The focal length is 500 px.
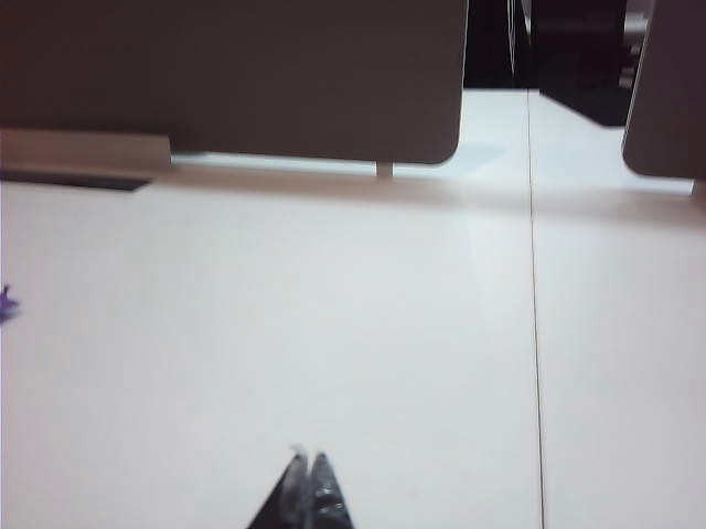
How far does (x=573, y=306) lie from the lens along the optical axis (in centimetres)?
41.8

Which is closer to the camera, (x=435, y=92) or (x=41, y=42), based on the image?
(x=435, y=92)

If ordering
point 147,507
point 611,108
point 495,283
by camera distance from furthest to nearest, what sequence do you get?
point 611,108
point 495,283
point 147,507

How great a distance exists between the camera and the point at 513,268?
47.9 centimetres

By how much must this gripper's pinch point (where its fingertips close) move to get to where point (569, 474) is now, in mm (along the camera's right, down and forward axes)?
(124, 78, 179)

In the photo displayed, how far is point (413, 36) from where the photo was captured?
601 mm

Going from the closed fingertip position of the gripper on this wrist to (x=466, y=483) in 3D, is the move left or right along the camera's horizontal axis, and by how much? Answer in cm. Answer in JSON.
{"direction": "right", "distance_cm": 6.6}

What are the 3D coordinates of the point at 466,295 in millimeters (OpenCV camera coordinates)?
(93, 29, 439)

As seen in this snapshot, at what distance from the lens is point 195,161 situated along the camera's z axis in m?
0.813

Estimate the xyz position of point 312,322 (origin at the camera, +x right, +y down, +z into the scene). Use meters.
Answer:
(-0.038, 0.048, 0.408)

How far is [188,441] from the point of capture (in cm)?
30.1

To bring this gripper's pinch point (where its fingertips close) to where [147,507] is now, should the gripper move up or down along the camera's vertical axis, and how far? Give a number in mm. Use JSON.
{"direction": "down", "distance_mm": 91}

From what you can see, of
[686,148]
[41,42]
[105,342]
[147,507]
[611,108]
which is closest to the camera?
[147,507]

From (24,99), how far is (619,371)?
0.901m

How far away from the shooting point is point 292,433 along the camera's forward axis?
0.305 meters

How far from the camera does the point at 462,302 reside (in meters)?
0.428

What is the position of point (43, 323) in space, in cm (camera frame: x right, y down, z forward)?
(-25.9, 5.0, 41.4)

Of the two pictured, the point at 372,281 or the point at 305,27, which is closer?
the point at 372,281

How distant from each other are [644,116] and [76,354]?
0.621m

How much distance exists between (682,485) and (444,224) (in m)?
0.357

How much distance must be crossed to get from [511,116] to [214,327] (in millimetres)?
853

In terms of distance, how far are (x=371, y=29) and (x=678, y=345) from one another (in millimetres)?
473

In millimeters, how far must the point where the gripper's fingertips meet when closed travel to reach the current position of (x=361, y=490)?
193

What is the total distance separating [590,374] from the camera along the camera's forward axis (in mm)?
346

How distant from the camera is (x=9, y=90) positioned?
0.793m

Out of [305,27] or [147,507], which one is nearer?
[147,507]

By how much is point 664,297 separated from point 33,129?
89.5cm
